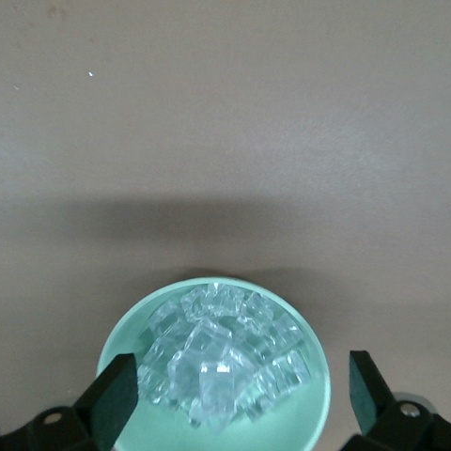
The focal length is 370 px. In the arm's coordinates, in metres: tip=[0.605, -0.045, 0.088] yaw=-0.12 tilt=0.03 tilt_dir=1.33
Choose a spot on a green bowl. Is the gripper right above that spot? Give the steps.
Green bowl: at (293, 427)
Spot straight below the gripper: (248, 315)
Gap right in the image ≈ 0.026 m
Gap up in the image ≈ -0.067 m
Image right, in the arm's axes = (cos(yaw), sin(yaw)) = (cos(-0.12), sin(-0.12)) = (0.993, -0.120)
Image up, in the arm's axes = (-sin(yaw), cos(yaw)) = (0.120, 0.993)
Move = gap right × image right + gap up × image up = 0.026 × (0.993, -0.120) + (-0.067) × (0.120, 0.993) = (0.018, -0.070) m
Target = tip + move = (0.605, -0.045) + (0.018, -0.070) = (0.623, -0.115) m
Distance to move = √(0.018² + (-0.070)²) = 0.072 m
Lined up (within 0.02 m)? 0.072 ≥ 0.02, so no
